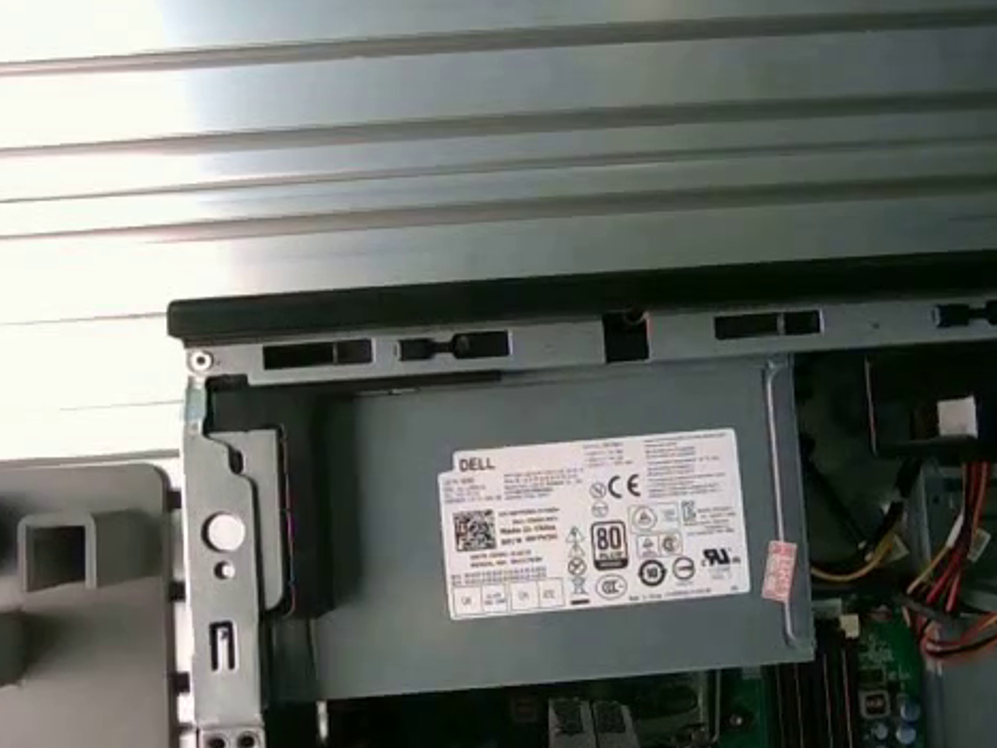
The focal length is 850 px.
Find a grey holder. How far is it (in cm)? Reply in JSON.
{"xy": [95, 550], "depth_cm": 32.4}
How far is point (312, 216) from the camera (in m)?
0.379
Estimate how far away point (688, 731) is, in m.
0.347
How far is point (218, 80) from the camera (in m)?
0.382
